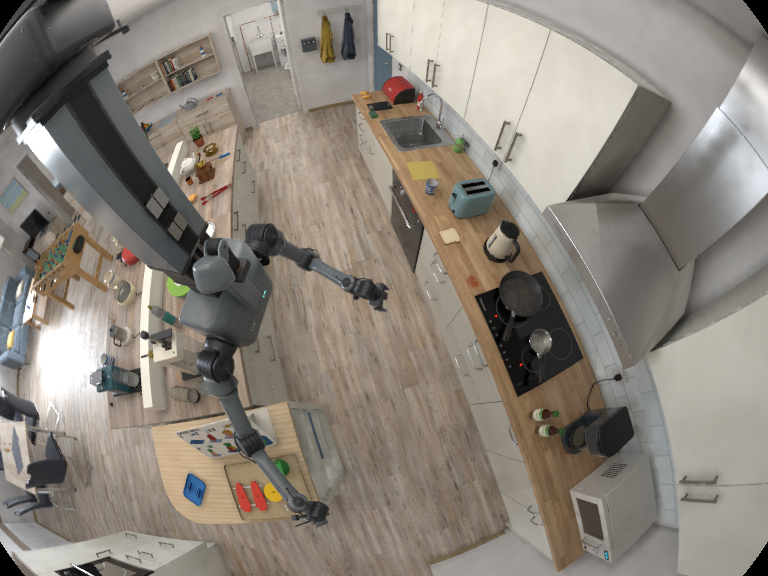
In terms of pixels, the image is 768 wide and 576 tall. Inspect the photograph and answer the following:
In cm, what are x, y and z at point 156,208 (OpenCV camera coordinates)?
(-45.5, -15.9, 40.8)

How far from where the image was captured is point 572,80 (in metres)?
0.58

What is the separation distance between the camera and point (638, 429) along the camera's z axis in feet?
2.94

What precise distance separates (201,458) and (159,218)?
1.32m

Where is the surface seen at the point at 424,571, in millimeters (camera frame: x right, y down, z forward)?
(332, 2321, 1403)

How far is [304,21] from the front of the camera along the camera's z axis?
7.776ft

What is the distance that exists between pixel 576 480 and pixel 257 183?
4091mm

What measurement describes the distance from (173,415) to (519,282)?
2.13 m

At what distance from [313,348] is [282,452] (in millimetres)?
1161

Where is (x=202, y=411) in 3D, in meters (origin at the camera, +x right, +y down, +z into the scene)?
(-0.967, 0.658, 1.157)

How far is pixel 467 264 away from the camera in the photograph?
153.3 centimetres

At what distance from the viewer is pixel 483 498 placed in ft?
5.55

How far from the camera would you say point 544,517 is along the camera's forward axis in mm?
921

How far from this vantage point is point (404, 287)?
2472 millimetres

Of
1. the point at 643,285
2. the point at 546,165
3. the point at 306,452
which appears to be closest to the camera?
the point at 643,285

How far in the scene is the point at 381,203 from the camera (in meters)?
2.89

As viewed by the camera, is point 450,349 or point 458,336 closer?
point 458,336

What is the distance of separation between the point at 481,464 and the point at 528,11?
3017 millimetres

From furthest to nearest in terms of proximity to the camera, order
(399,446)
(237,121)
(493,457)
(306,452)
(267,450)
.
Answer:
(237,121)
(399,446)
(493,457)
(306,452)
(267,450)

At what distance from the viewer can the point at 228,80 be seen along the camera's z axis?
8.973 ft

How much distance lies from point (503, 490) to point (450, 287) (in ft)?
5.14

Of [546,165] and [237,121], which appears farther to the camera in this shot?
[237,121]

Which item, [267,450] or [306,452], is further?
[306,452]
